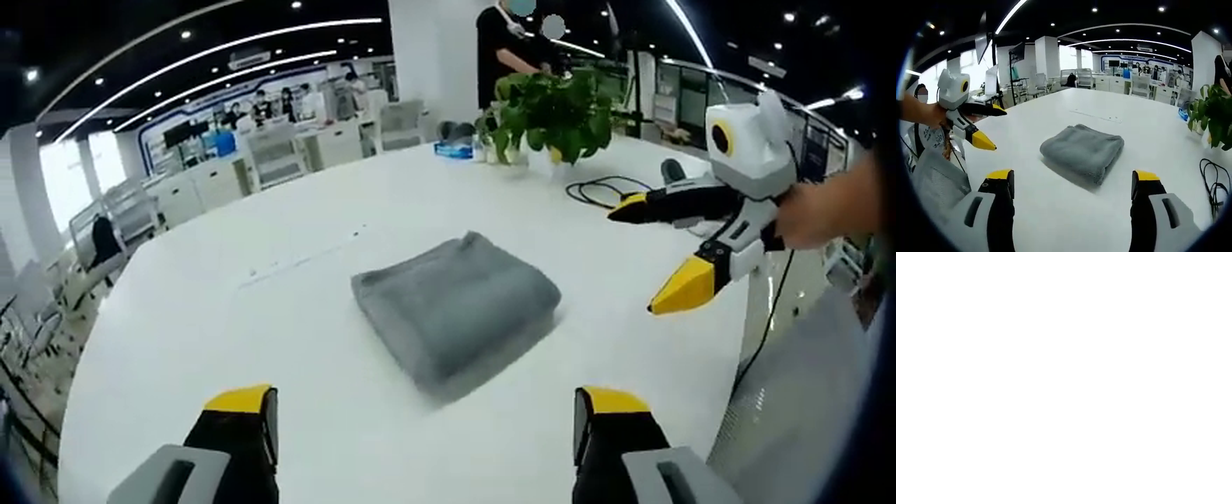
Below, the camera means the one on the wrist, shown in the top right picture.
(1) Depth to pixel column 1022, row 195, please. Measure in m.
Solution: 0.2 m
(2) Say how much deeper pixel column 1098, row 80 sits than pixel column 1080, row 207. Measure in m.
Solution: 2.5 m
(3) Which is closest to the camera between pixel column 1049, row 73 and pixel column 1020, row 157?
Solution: Pixel column 1020, row 157
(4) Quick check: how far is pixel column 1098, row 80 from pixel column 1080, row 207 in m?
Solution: 2.9 m
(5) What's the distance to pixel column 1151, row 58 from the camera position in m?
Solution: 4.4 m
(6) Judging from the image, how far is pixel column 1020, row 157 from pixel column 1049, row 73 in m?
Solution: 4.5 m
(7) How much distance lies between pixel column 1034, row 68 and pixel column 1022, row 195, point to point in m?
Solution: 5.4 m
